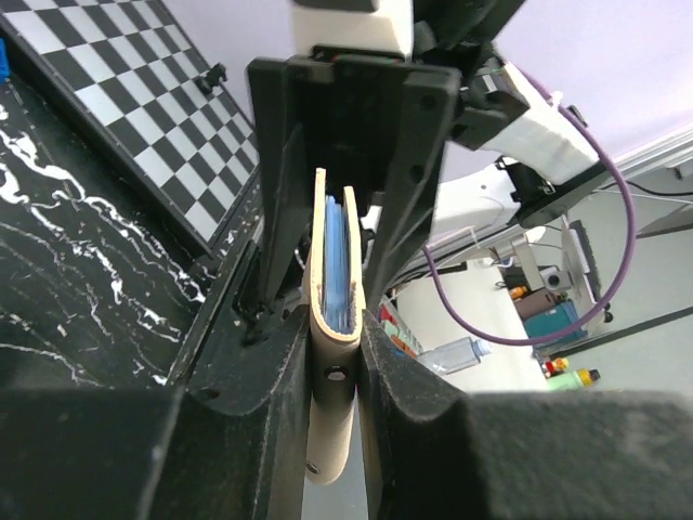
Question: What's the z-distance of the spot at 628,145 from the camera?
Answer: 72.0 centimeters.

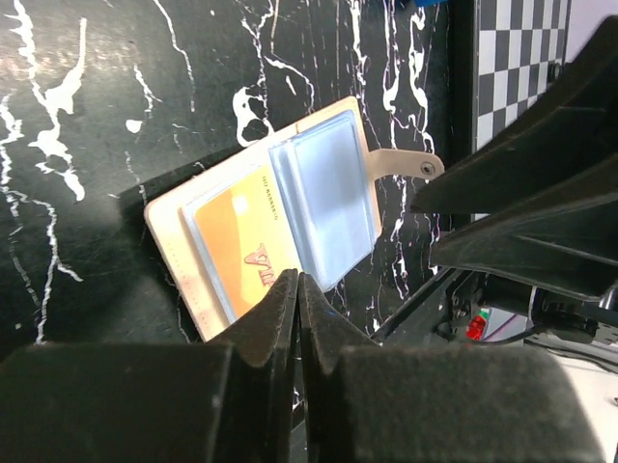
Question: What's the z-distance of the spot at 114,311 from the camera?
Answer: 15.8 centimeters.

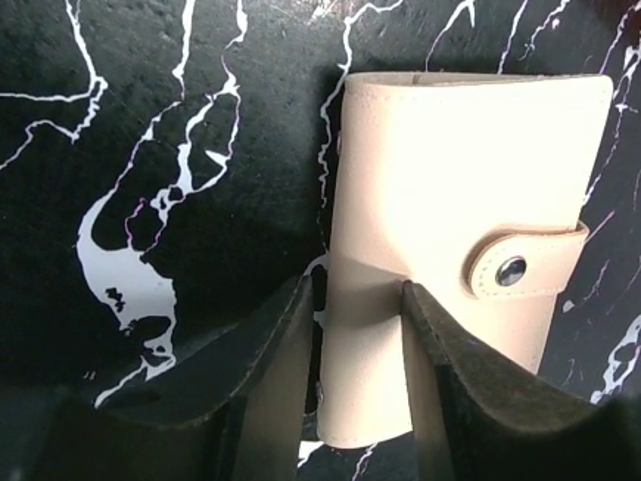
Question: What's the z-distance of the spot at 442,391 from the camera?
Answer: 8.1 centimeters.

